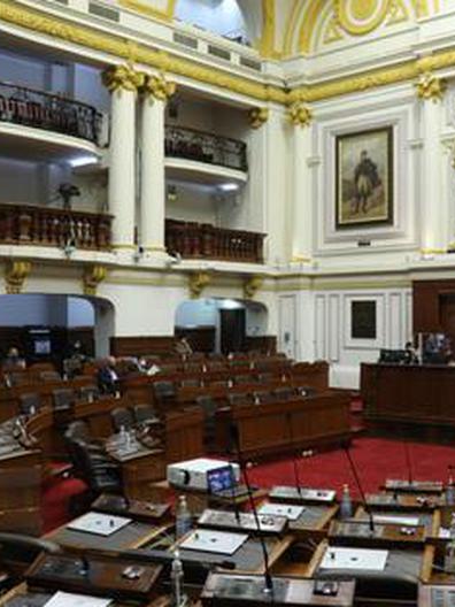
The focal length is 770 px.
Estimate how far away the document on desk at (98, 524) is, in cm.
399.6
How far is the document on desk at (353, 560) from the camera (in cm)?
337.7
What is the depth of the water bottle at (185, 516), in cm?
391.6
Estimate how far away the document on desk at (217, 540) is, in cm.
360.7
